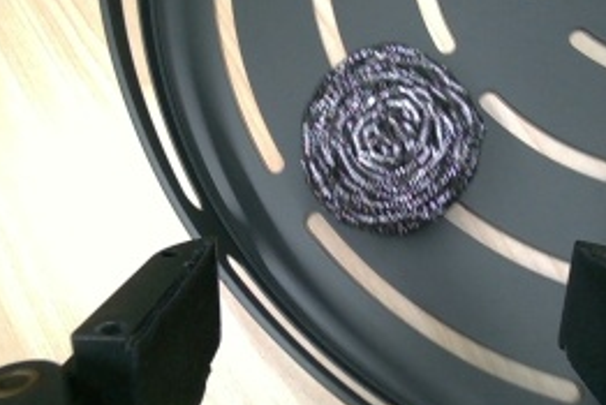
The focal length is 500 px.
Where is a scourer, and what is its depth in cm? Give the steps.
Position in the image: (389, 142)
Endpoints: (324, 204), (452, 77)
Apparent size = √((452 - 324)² + (204 - 77)²) = 180 px
Physical size ≈ 5.7 cm
Distance = focal length × physical size / apparent size = 500 × 5.7 / 180 = 15.8 cm
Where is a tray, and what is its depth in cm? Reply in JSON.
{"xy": [595, 116], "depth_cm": 18.7}
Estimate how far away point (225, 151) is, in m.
0.199
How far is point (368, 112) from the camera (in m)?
0.157
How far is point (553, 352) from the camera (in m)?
0.182
